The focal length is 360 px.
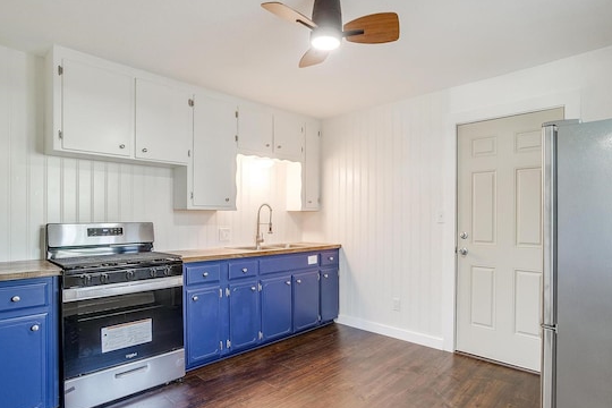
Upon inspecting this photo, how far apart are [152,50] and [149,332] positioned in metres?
1.97

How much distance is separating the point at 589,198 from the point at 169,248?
3043 mm

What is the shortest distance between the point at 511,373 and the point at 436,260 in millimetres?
1060

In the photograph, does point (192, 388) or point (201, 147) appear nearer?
point (192, 388)

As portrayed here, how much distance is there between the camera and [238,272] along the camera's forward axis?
309cm

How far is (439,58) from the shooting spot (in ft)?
8.68

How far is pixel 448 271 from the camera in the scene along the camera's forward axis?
3.19 m

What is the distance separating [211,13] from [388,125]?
2.13m

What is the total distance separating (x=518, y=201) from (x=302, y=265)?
203 cm

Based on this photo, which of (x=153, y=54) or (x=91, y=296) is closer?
(x=91, y=296)

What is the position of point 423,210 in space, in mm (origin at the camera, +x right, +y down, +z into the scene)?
(1120, 63, 3395)

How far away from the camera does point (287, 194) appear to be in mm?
4282

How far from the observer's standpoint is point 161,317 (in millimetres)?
2559

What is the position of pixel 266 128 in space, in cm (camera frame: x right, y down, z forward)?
(-40, -77, 376)

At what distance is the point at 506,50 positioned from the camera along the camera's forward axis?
8.25 feet

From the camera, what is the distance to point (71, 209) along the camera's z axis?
9.08 ft

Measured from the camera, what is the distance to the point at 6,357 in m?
1.98

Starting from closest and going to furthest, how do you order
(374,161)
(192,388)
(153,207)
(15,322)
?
(15,322) < (192,388) < (153,207) < (374,161)

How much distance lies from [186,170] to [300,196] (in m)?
1.37

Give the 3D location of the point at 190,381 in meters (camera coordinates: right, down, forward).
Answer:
(-0.85, 1.31, 2.62)

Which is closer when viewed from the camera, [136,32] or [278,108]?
[136,32]

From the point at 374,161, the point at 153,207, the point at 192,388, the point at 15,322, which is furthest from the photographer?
the point at 374,161

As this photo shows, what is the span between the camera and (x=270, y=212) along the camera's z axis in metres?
4.11
